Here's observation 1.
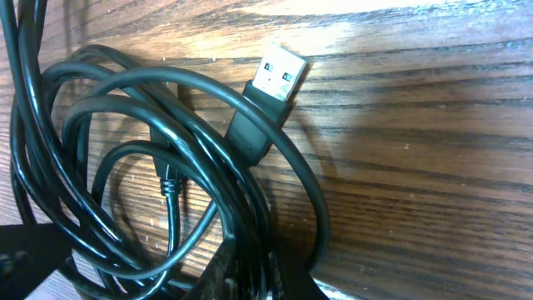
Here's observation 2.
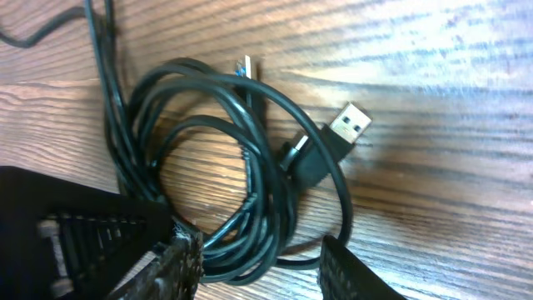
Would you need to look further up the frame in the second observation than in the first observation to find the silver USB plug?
no

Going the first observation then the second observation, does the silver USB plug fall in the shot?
yes

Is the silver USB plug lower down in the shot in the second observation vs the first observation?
yes

